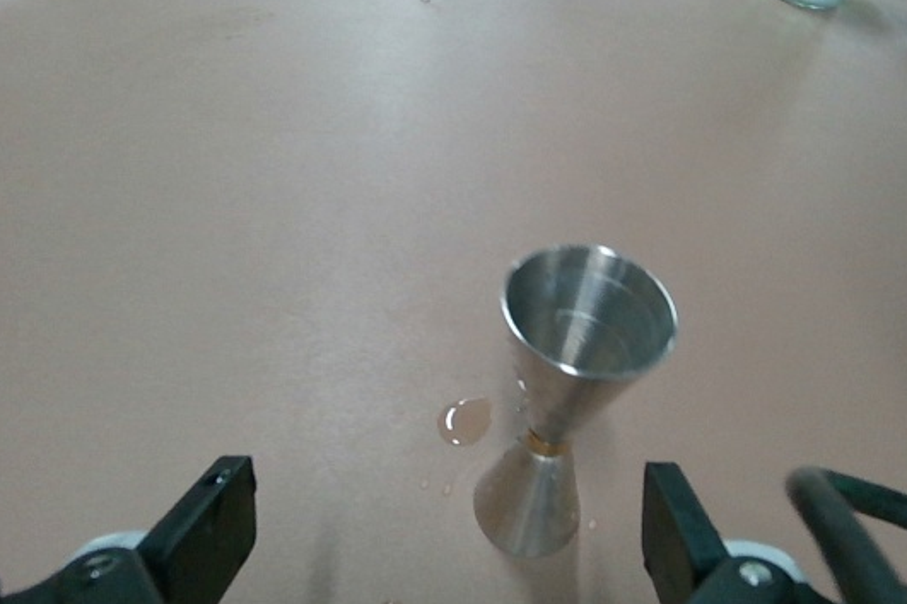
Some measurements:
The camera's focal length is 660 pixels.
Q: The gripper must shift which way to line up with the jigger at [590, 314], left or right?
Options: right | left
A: right
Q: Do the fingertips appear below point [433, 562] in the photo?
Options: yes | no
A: no
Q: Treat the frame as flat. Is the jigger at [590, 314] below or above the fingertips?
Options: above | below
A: above
